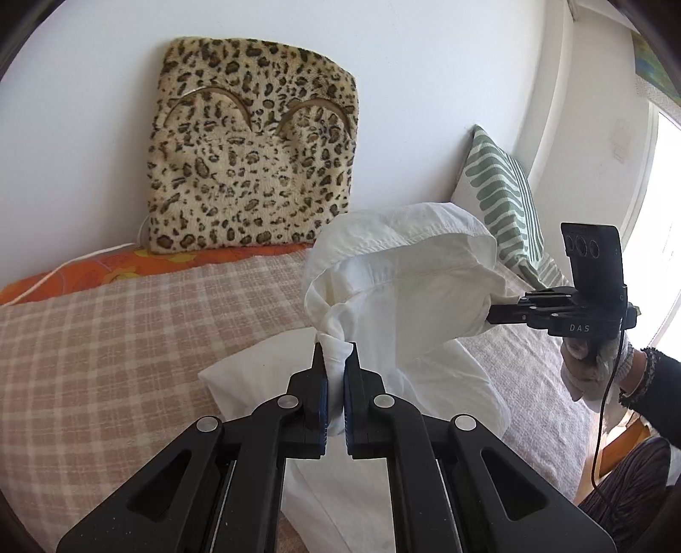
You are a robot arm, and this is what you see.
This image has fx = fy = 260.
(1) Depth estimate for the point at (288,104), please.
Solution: 33.8 cm
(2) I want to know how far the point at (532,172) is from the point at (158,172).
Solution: 133.9 cm
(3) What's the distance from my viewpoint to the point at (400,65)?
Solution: 42.4 cm
